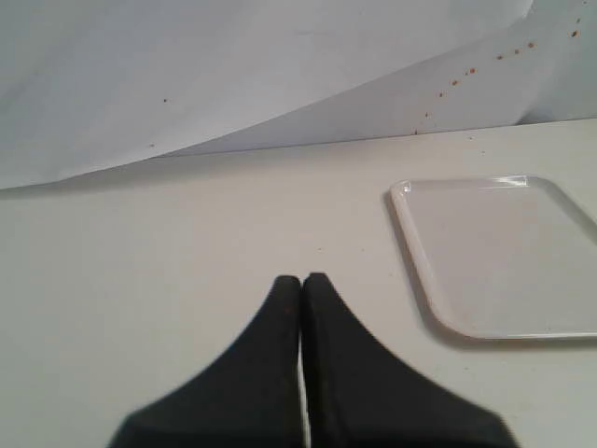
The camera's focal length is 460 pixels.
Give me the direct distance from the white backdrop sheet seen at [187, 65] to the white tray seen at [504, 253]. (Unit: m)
0.382
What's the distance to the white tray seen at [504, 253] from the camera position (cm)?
42.7
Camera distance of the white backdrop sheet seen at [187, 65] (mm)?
516
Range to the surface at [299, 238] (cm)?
46.8
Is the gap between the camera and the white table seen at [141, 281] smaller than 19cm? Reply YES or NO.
NO
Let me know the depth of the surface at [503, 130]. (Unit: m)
0.661
